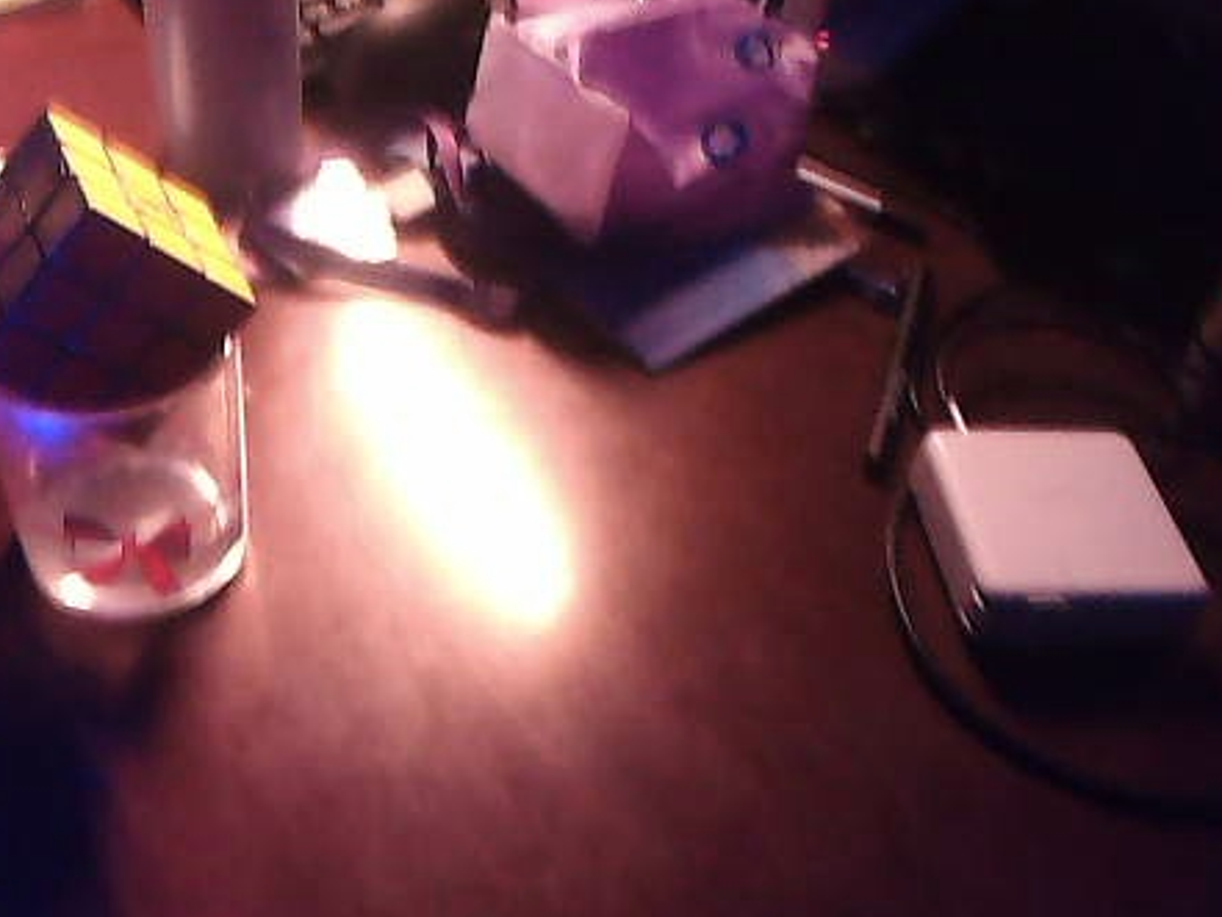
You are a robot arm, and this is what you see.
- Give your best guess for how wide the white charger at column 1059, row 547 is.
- 82 mm
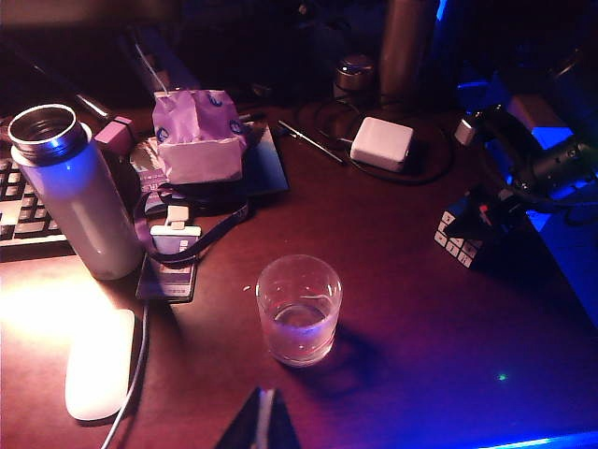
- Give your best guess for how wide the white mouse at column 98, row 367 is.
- 60 mm
